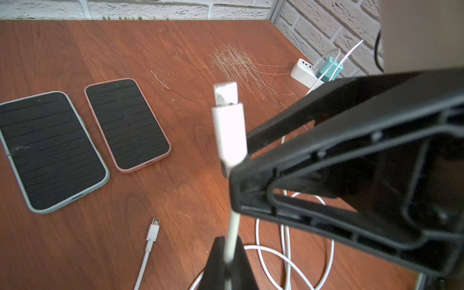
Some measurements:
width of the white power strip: 0.07 m
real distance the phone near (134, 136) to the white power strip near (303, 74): 0.43 m
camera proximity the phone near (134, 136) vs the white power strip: the phone
